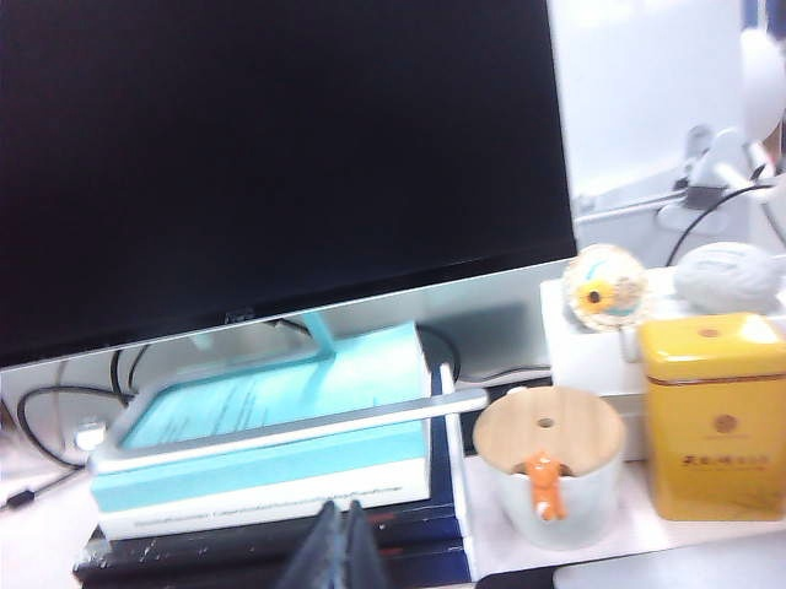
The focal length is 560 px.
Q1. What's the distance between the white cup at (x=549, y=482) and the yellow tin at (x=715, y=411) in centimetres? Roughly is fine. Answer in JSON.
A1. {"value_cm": 12}

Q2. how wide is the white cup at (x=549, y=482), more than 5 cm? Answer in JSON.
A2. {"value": true}

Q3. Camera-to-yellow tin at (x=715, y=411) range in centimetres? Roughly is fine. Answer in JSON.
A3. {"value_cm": 36}

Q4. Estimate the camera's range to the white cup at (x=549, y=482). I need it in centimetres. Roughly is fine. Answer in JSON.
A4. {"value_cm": 34}

